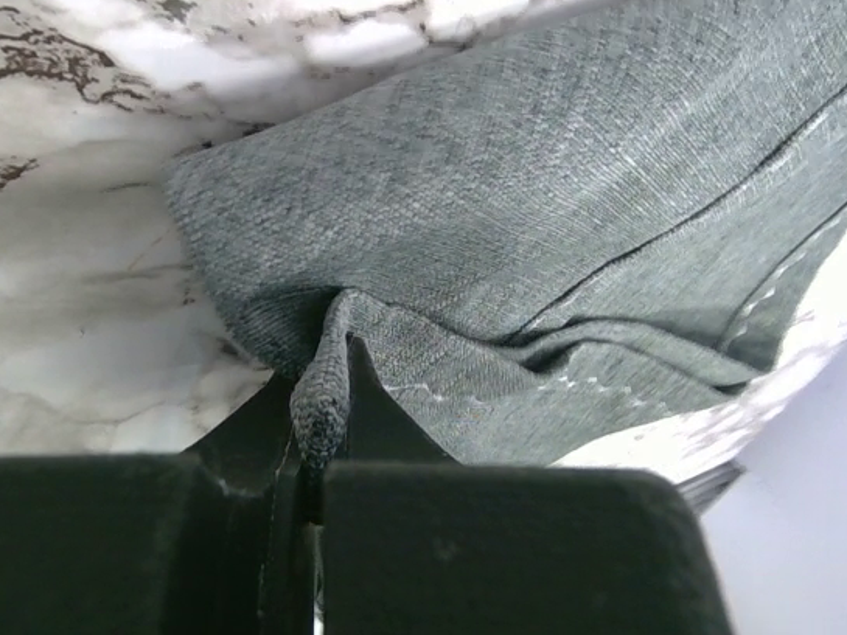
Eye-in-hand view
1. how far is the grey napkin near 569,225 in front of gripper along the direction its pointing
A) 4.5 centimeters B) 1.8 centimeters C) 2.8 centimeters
C
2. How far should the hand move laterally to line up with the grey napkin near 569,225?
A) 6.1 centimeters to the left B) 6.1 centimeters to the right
B
